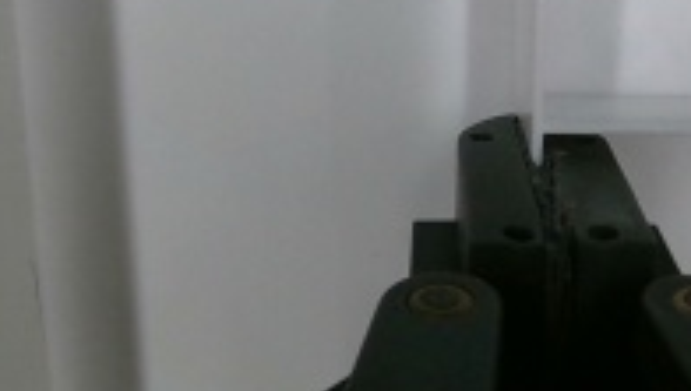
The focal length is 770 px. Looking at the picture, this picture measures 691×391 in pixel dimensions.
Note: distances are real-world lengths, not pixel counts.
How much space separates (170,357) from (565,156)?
5.08 inches

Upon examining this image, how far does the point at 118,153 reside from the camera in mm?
197

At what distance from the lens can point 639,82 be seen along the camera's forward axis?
16.7 cm

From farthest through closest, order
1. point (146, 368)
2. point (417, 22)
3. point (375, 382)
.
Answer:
point (146, 368) → point (417, 22) → point (375, 382)

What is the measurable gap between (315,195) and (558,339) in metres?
0.111

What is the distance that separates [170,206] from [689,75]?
129mm

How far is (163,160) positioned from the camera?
0.196 m

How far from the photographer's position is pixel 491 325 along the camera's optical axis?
72 mm

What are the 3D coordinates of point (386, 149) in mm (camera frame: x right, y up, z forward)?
(10, 11, 183)

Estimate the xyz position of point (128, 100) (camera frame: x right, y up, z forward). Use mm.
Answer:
(-51, 23, 194)

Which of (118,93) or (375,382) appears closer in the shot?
(375,382)

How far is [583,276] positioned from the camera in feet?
0.266

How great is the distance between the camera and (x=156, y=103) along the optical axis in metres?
0.193

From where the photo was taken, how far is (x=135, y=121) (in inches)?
7.66

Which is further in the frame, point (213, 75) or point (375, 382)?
point (213, 75)

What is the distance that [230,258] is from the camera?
0.199m

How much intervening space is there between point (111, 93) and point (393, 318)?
13.9 cm

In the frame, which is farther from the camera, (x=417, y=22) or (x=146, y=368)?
(x=146, y=368)

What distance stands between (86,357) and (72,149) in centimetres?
5.5

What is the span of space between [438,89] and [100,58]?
8.1 cm

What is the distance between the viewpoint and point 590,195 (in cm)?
9.4

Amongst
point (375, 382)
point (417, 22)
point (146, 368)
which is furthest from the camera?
point (146, 368)

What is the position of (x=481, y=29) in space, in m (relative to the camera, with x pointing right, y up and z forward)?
(0.031, 0.038, 0.171)
